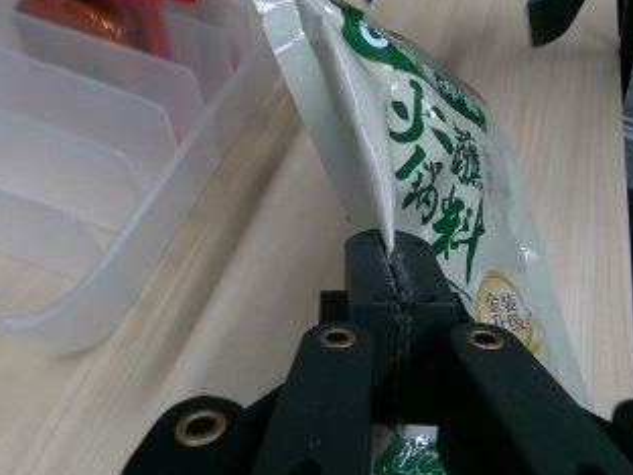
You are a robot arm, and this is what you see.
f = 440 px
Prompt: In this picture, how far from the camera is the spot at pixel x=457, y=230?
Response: 13.3cm

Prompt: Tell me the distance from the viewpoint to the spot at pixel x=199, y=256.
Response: 21.0cm

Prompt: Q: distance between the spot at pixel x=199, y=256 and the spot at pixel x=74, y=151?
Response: 6.8cm

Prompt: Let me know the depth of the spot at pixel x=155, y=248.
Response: 19.1cm

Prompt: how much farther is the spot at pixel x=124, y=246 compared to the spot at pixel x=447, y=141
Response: 2.5cm

